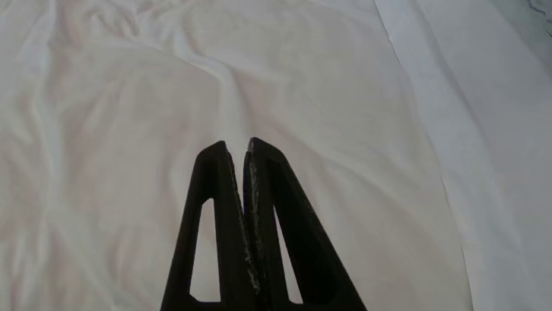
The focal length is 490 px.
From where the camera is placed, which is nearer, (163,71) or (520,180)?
(520,180)

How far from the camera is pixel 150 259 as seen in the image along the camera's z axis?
31.7cm

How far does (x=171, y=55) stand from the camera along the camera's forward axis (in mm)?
500

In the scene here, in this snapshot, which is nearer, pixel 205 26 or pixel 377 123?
pixel 377 123

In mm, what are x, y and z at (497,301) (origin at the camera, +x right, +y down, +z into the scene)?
(130, 87, 307)

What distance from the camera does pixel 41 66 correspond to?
1.535 ft

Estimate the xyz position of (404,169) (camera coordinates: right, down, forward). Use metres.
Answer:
(0.098, 0.011, 0.398)

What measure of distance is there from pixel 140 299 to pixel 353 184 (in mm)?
178

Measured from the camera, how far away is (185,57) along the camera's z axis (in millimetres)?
499

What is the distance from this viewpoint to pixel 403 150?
413 mm

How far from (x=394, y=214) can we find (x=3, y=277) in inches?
10.91

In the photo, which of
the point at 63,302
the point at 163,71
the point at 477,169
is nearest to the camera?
the point at 63,302

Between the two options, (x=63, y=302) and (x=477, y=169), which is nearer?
(x=63, y=302)

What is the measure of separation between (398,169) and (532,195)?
3.80 inches

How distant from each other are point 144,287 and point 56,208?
0.093m

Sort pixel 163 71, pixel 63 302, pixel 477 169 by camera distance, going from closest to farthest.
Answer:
pixel 63 302, pixel 477 169, pixel 163 71

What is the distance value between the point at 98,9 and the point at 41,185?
0.293 meters

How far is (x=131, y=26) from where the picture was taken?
0.542 m

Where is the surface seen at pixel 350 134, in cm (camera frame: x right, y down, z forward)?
(6.0, -1.7, 42.3)

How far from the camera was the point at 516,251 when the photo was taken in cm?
31.5

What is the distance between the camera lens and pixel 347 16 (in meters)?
0.582

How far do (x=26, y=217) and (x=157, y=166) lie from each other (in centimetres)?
10.3

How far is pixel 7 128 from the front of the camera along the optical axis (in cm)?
39.4
